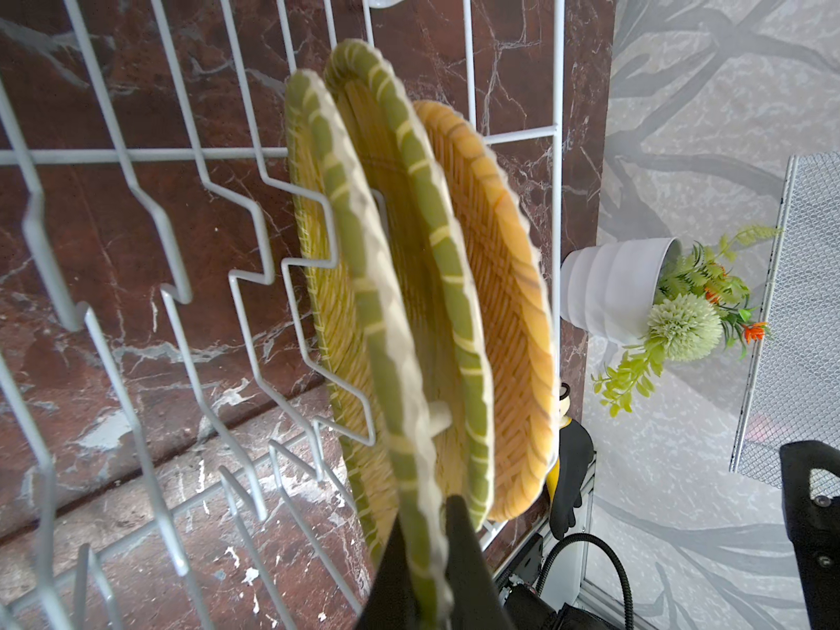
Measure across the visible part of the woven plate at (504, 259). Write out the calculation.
True size: about 11.7 cm
Edge pixels: (466, 121), (535, 499)
Size in pixels = sqrt((535 - 466)^2 + (499 - 121)^2) = 384 px
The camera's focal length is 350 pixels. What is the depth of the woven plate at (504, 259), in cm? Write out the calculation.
Depth = focal length * true size / size in pixels = 350 * 11.7 / 384 = 10.7 cm
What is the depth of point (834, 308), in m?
0.429
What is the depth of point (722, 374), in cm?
52.0
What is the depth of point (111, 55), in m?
0.145
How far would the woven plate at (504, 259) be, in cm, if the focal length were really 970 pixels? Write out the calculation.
Depth = focal length * true size / size in pixels = 970 * 11.7 / 384 = 29.6 cm
